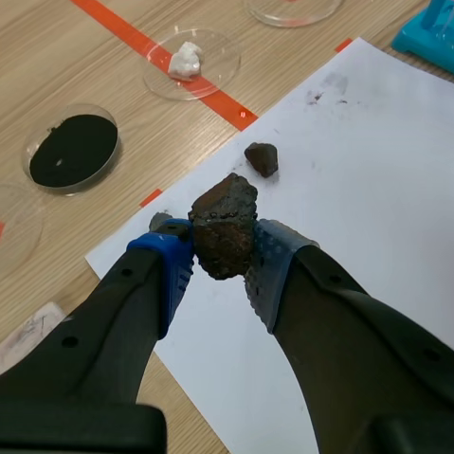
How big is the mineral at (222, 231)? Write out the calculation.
True size ≈ 3.5 cm
Edge pixels: (222, 181), (222, 279)
Size in pixels = 279 - 181 = 98 px
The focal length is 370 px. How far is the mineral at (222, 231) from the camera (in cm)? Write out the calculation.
Distance = focal length × true size / size in pixels = 370 × 3.5 / 98 = 13.2 cm
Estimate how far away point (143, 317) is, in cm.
10.3
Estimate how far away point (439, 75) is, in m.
0.28
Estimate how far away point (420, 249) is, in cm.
23.3
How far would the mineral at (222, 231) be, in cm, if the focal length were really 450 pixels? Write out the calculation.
Distance = focal length × true size / size in pixels = 450 × 3.5 / 98 = 16.1 cm
